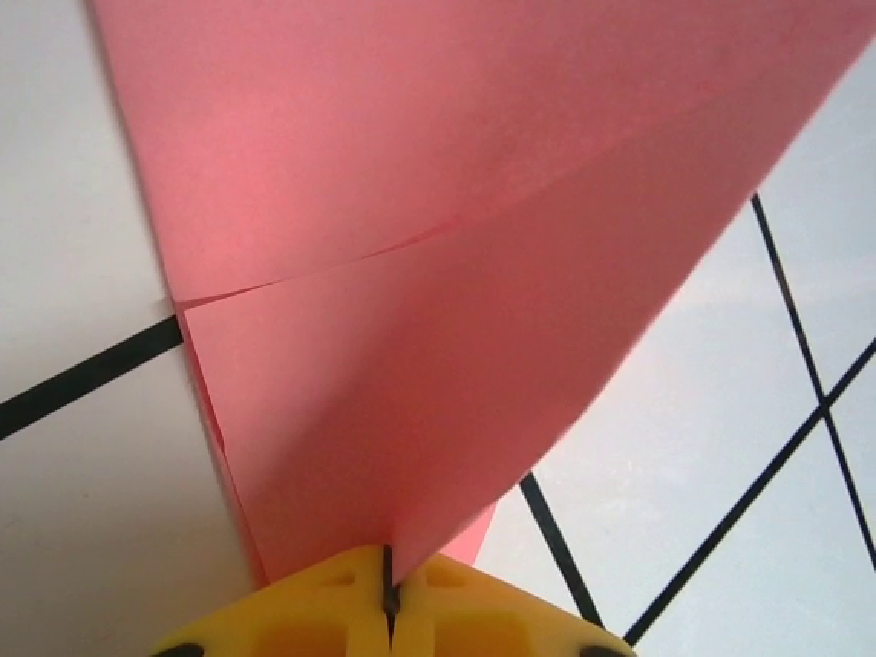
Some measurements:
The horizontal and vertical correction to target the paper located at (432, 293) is 7 mm to the right and 36 mm up.
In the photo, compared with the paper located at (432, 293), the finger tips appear lower.
